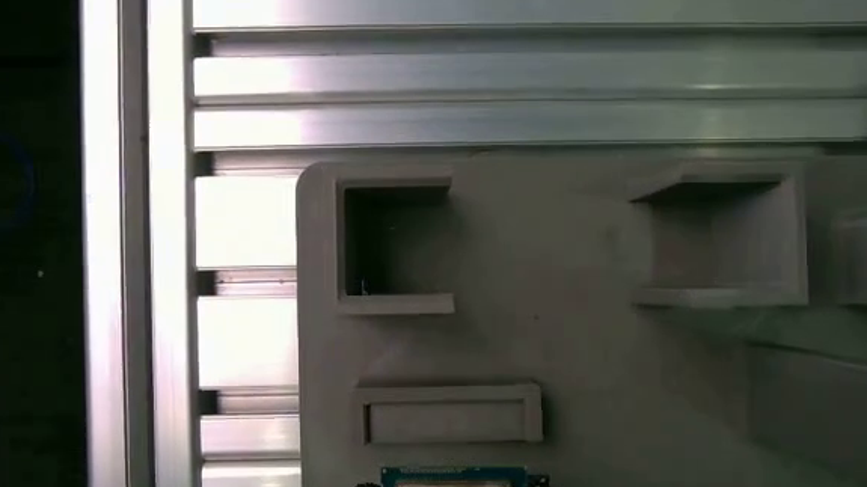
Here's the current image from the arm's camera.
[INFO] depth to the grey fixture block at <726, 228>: 18.2 centimeters
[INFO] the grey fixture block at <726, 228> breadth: 4.7 centimeters
